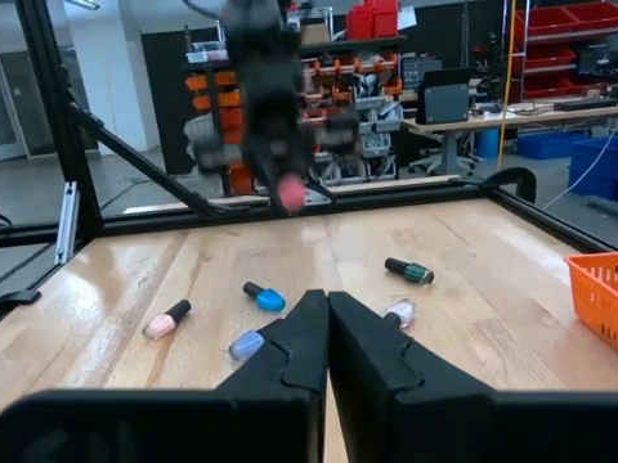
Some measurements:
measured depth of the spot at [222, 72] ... 242 centimeters
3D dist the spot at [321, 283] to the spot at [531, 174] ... 49 centimeters
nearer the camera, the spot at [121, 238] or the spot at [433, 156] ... the spot at [121, 238]
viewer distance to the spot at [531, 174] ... 78 centimeters
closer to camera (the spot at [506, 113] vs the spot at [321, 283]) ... the spot at [321, 283]
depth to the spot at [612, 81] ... 268 centimeters
